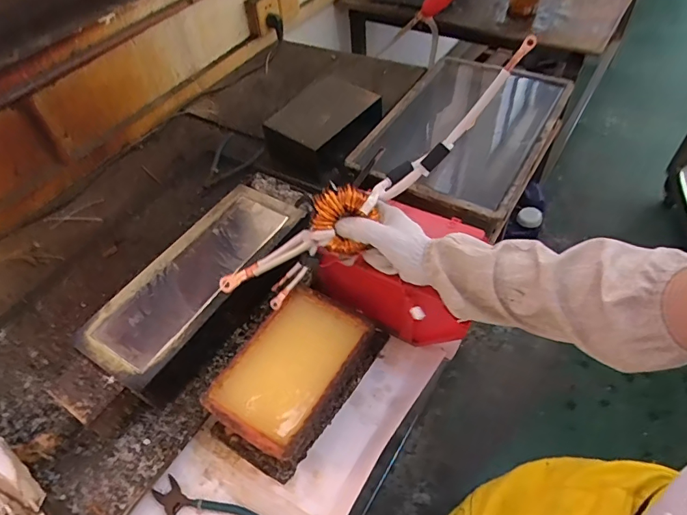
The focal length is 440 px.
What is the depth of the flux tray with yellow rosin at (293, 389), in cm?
57.0
